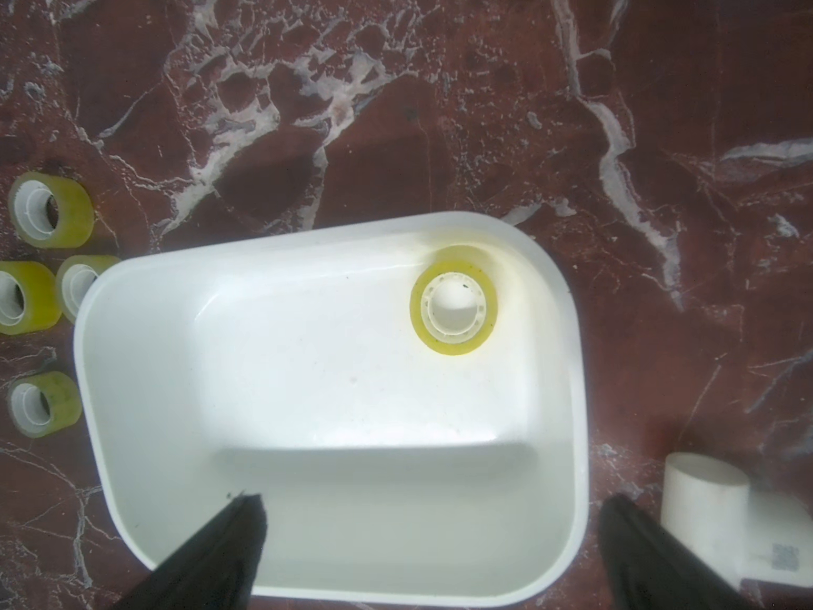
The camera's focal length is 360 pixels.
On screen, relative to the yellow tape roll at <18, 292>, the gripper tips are lower.
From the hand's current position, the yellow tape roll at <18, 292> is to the left.
